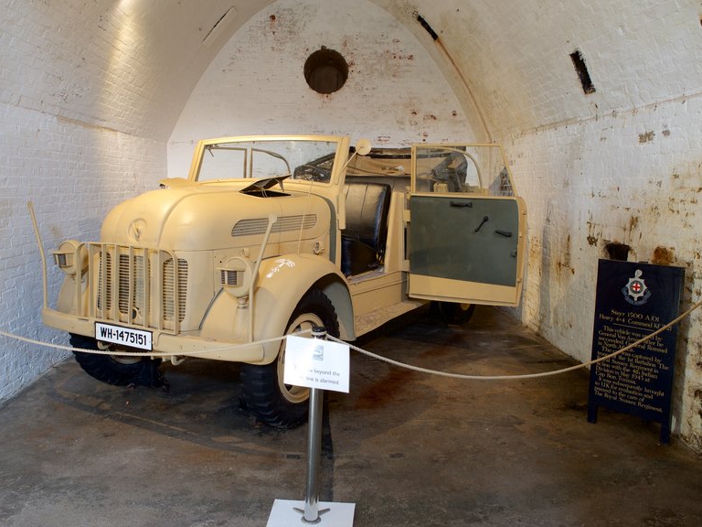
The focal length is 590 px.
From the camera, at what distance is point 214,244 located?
361 cm

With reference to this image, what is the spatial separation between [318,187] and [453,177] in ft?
6.65

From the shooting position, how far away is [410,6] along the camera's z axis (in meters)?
7.29

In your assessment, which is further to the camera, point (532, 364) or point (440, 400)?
point (532, 364)

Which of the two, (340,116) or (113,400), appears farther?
(340,116)

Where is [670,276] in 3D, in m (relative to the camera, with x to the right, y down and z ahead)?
(1.99, 0.08, 3.69)

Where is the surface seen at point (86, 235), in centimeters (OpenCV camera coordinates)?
(-252, -27, 558)

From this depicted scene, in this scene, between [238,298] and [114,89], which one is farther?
[114,89]

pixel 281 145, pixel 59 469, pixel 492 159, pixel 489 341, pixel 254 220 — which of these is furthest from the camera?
pixel 492 159

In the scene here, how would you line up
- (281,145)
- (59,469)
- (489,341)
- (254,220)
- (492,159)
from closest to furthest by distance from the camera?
(59,469), (254,220), (281,145), (489,341), (492,159)

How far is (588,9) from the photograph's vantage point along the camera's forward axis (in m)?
4.34

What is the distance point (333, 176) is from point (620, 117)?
91.3 inches

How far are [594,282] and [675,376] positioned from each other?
1355 millimetres

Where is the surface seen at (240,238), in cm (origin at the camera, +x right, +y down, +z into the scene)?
(-72, -16, 381)

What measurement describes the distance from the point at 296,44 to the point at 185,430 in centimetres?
588

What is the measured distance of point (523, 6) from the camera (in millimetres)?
5163

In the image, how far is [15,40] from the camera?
4072 mm

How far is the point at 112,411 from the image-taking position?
409 centimetres

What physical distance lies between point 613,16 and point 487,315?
4.13 meters

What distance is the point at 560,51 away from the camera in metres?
5.03

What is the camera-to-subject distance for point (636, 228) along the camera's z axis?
14.5 ft

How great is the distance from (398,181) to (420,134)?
6.54 ft

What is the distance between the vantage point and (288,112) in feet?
26.5
